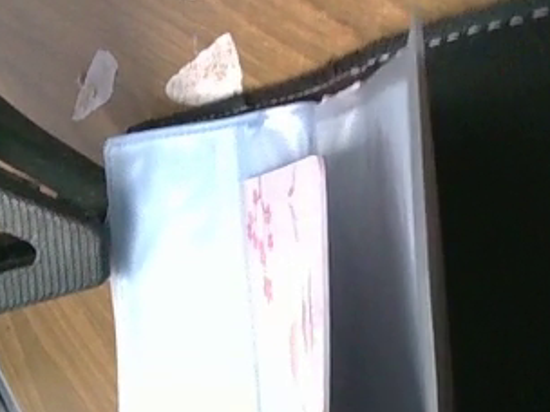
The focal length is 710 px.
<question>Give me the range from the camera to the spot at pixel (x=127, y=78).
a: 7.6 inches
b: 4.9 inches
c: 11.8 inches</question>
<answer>a: 7.6 inches</answer>
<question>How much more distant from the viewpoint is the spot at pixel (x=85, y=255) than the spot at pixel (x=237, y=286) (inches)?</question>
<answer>1.1 inches</answer>
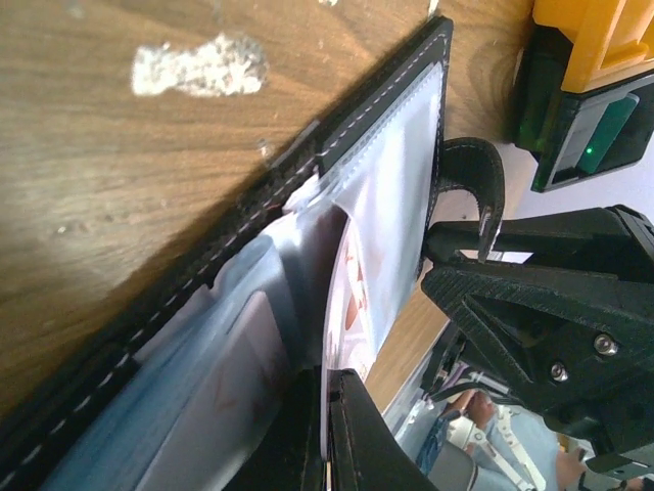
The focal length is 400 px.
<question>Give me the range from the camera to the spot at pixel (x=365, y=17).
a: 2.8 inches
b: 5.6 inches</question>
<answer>a: 2.8 inches</answer>
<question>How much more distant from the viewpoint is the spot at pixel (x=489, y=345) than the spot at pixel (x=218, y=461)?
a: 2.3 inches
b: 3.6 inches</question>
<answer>b: 3.6 inches</answer>
